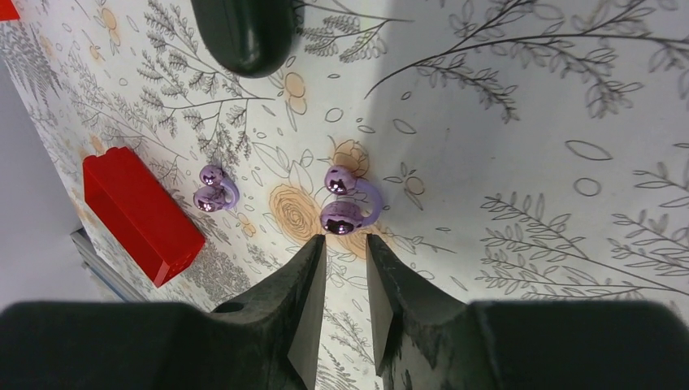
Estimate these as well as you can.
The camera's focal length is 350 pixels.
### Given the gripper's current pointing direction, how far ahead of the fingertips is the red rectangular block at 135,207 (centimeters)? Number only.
7.4

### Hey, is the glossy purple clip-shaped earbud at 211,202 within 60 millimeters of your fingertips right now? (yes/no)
no

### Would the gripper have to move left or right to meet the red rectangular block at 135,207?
left

